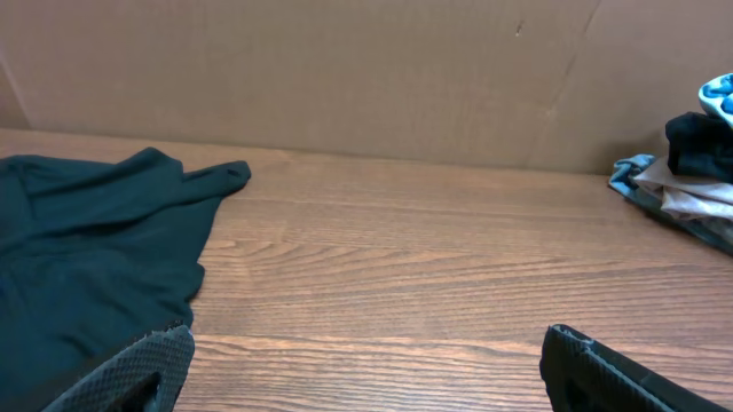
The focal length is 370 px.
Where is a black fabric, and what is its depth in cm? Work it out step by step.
Pixel: (699, 133)
Endpoints: (699, 113), (699, 175)
Size in pixels = 175 - 113 = 62 px
Actual size ≈ 8.0 cm
Depth = focal length · actual size / size in pixels = 370 · 8.0 / 62 = 47.7 cm
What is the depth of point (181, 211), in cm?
40.1
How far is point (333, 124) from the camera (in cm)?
59.1
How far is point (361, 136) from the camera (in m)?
0.607
